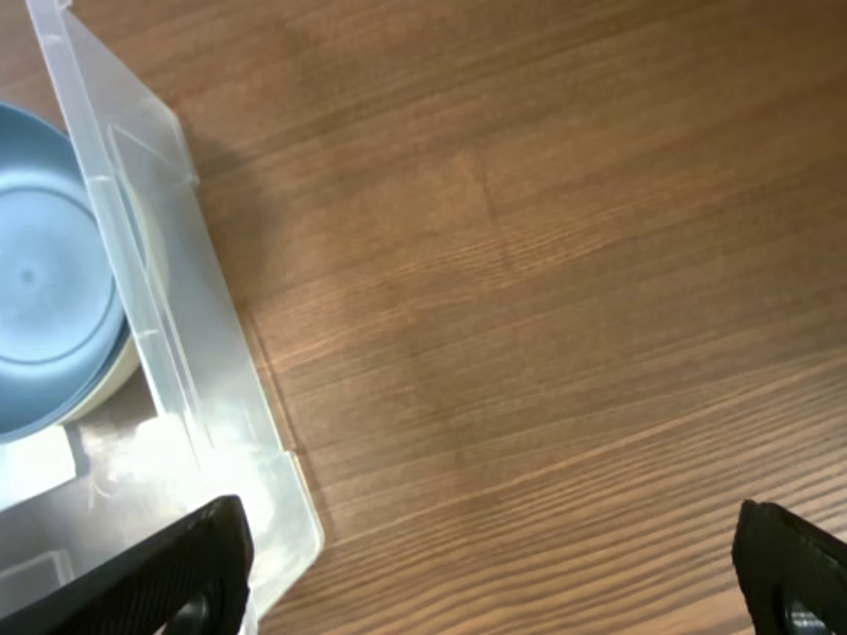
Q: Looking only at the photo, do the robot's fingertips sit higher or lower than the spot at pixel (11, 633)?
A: Higher.
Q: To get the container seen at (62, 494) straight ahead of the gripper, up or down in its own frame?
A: Down.
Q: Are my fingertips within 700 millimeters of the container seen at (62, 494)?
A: Yes.
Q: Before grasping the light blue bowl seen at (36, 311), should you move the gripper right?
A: No.
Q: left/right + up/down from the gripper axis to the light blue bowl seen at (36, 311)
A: 31.3 centimeters left, 8.2 centimeters down.
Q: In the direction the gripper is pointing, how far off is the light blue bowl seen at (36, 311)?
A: Roughly 26.8 centimeters.
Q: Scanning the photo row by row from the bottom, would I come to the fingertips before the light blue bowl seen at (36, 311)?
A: Yes.
